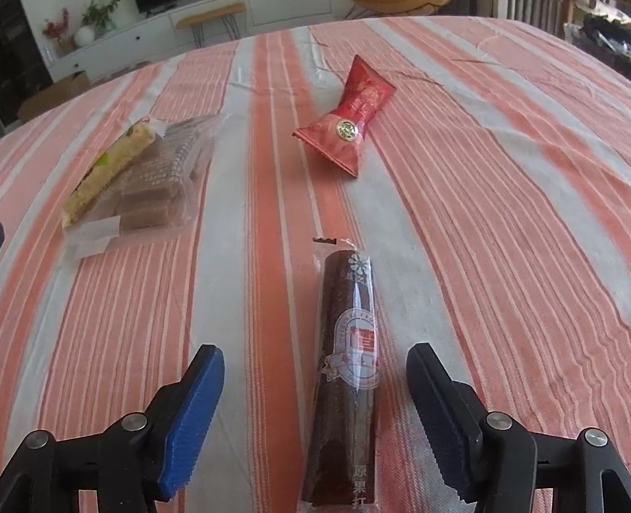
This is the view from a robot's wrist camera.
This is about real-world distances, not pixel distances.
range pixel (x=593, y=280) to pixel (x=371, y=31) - 0.42 m.
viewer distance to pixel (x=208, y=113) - 0.28 m.
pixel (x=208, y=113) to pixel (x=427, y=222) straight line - 0.22 m.
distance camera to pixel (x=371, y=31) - 0.41 m.
